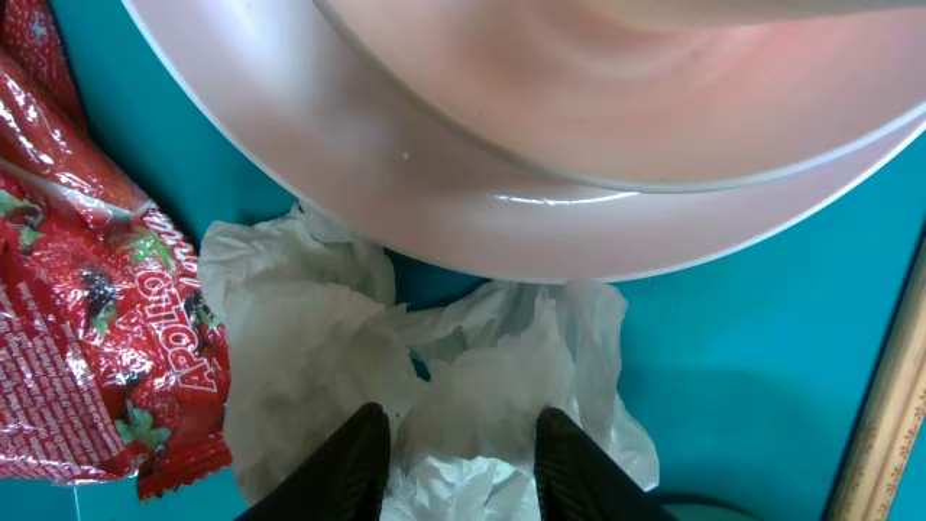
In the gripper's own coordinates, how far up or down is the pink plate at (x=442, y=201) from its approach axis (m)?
0.039 up
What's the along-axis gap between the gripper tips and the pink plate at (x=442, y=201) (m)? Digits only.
0.025
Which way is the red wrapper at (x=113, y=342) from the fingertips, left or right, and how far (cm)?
8.3 to the left
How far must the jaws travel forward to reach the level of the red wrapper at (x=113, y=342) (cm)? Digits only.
2.0
